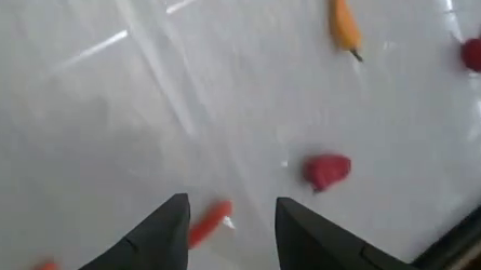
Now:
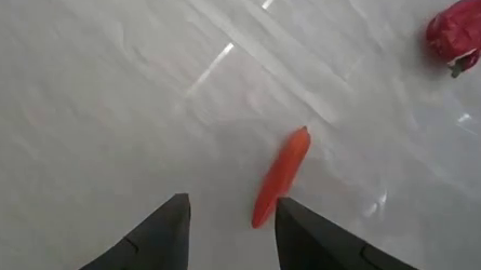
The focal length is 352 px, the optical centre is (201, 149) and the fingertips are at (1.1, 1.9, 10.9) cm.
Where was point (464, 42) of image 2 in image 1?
[322, 179]
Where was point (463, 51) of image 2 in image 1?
[321, 183]
